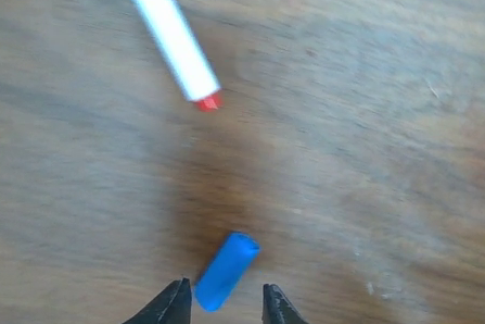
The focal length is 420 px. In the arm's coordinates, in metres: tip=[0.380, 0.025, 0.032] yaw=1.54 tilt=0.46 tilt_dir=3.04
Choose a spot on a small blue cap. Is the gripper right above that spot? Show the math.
Small blue cap: at (240, 250)
Spot straight below the gripper: (225, 272)
Gap right in the picture ≈ 0.006 m
Gap up in the picture ≈ 0.009 m
Picture right, in the arm's axes = (cos(yaw), sin(yaw)) = (cos(1.54), sin(1.54)) = (0.031, 1.000)
Picture up, in the arm's axes = (-sin(yaw), cos(yaw)) = (-1.000, 0.031)
Move = gap right × picture right + gap up × picture up = 0.006 × (0.031, 1.000) + 0.009 × (-1.000, 0.031) = (-0.009, 0.006) m
New position = tip + move = (0.380, 0.025) + (-0.009, 0.006) = (0.371, 0.031) m
Distance to move = √((-0.009)² + 0.006²) = 0.011 m
Lined up (within 0.02 m)? 0.011 < 0.02, so yes
